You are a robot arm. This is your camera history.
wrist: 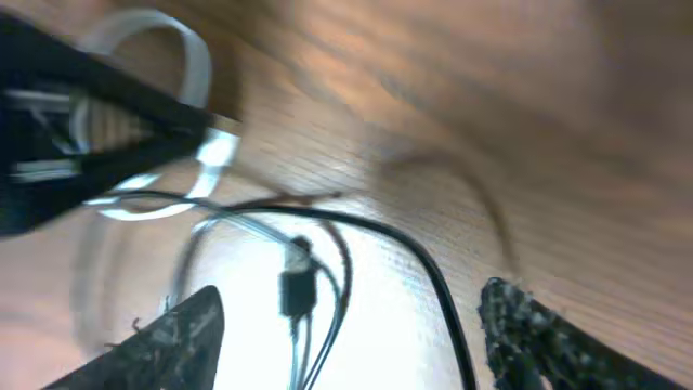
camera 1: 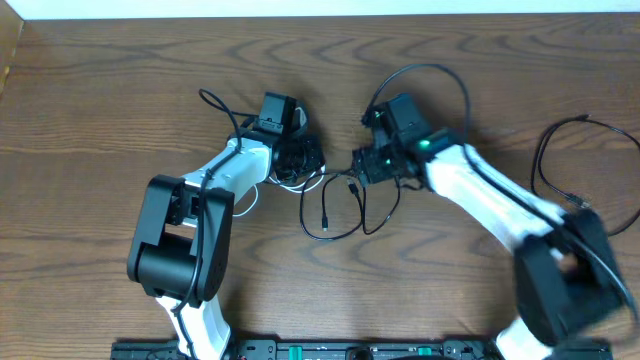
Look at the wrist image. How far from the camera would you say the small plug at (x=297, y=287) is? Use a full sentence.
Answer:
Judging by eye, the small plug at (x=297, y=287) is 17.6 centimeters from the camera.
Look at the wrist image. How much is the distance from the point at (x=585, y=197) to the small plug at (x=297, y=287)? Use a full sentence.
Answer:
The vector from the point at (x=585, y=197) to the small plug at (x=297, y=287) has a length of 13.5 centimeters.
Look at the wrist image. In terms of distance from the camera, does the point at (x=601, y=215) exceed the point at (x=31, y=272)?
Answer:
No
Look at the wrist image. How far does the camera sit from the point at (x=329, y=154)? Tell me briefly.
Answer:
The depth of the point at (x=329, y=154) is 16.8 centimeters.
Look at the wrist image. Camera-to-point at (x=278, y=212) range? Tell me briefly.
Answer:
The camera depth at the point at (x=278, y=212) is 17.6 centimeters.
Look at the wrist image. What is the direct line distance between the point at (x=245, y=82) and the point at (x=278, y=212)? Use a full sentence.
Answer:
The point at (x=245, y=82) and the point at (x=278, y=212) are 6.8 centimeters apart.
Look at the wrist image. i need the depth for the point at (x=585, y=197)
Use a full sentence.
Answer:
Relative to the camera, the point at (x=585, y=197) sits at a depth of 14.4 centimeters.
